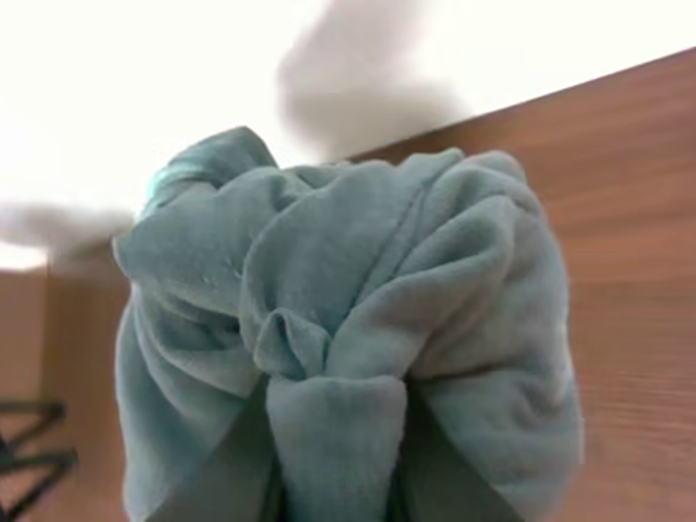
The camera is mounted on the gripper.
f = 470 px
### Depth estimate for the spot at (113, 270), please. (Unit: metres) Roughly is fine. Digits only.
0.82

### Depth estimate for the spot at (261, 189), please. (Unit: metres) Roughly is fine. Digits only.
0.10

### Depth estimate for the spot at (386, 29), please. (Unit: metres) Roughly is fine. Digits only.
0.28

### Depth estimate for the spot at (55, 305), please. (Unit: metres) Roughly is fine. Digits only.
0.98

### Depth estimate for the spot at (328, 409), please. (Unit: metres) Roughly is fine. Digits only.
0.07

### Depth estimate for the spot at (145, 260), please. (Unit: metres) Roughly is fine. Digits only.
0.10

